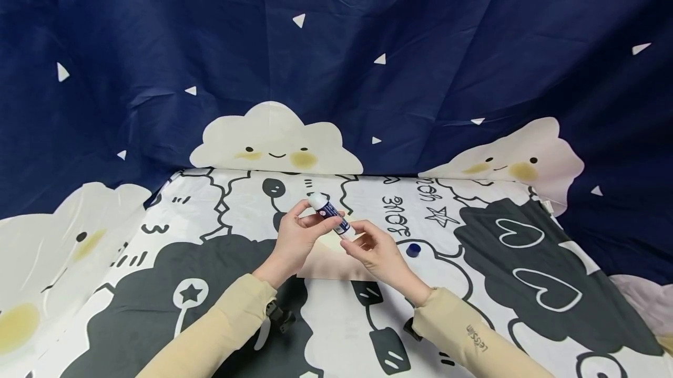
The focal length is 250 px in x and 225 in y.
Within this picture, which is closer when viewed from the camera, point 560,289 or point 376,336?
point 376,336

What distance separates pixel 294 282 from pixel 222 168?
0.45 meters

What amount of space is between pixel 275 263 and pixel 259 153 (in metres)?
0.44

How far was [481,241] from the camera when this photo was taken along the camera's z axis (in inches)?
23.12

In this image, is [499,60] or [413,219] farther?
[413,219]

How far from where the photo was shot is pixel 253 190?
0.69 meters

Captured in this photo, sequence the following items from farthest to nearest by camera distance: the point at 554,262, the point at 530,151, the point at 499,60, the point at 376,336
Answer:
the point at 530,151 > the point at 554,262 > the point at 499,60 > the point at 376,336

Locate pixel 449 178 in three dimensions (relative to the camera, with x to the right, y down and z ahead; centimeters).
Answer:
(35.9, -3.2, 76.0)

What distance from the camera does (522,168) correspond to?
2.347 ft

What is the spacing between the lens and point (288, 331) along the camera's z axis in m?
0.43

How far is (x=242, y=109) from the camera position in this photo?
0.56m

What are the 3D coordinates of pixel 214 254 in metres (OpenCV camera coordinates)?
(-0.245, 0.156, 0.533)

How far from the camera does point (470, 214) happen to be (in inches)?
25.63

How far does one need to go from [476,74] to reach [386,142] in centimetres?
23.4

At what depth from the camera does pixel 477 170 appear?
74.1 cm

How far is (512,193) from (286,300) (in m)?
0.69

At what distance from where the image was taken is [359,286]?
1.608 feet

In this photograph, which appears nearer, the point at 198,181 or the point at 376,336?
the point at 376,336

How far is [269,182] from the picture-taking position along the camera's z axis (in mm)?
718

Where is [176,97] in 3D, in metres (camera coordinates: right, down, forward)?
(-0.333, -0.220, 0.545)

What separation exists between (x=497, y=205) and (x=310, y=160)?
52.5 cm

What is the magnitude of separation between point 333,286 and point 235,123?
0.46 meters

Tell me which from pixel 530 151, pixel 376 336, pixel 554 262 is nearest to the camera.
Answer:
pixel 376 336
